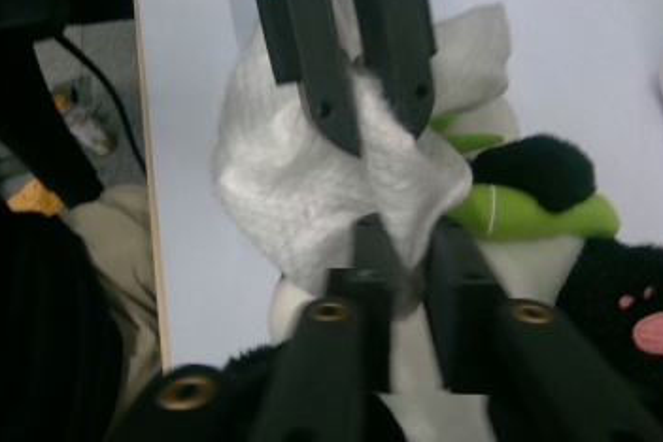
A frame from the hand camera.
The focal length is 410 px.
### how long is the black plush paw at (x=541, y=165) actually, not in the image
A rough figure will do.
39 mm.

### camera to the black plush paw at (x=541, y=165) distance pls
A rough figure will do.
143 mm.

